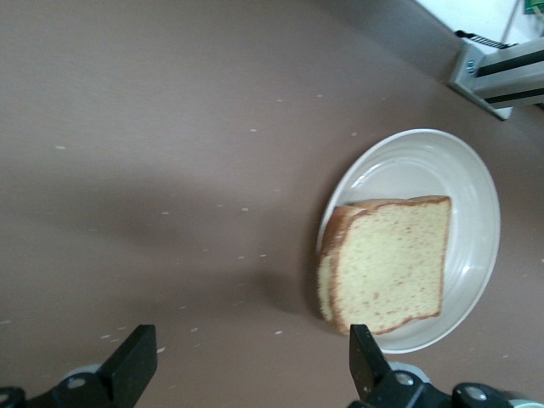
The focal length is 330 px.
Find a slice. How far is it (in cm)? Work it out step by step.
Pixel: (380, 274)
Opposite edges: (382, 333), (385, 200)
Span in the image = √((385 - 382)² + (333 - 200)²) = 133 px
True span ≈ 10.6 cm
Depth = focal length · true span / span in the image = 330 · 10.6 / 133 = 26.3 cm
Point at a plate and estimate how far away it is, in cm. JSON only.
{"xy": [418, 161], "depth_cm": 29.9}
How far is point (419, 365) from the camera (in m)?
0.347
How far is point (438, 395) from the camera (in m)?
0.103
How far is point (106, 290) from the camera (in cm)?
22.7
